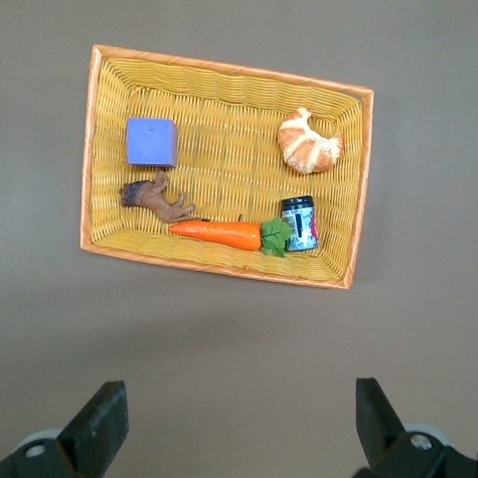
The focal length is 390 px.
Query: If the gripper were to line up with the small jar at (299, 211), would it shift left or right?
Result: The lateral correction needed for the small jar at (299, 211) is to the right.
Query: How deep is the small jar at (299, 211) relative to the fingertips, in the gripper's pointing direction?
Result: Only counting the approach direction, the small jar at (299, 211) is forward of the fingertip plane by 16.4 inches.
